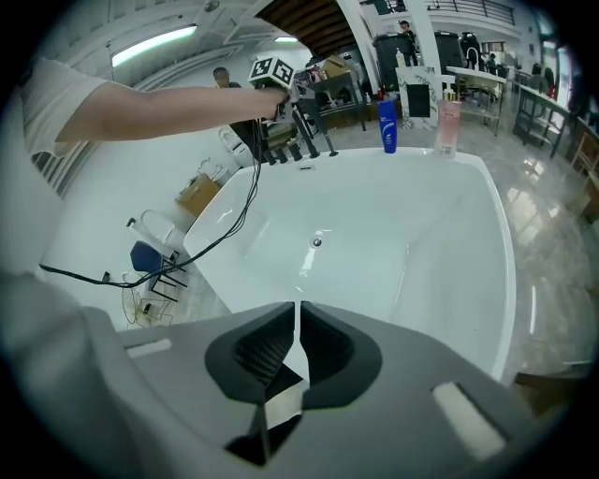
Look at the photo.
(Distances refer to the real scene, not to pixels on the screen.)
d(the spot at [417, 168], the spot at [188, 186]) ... 2.91 metres.
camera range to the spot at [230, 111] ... 0.20 metres.
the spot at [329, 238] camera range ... 0.90 metres.
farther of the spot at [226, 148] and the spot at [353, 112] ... The spot at [226, 148].
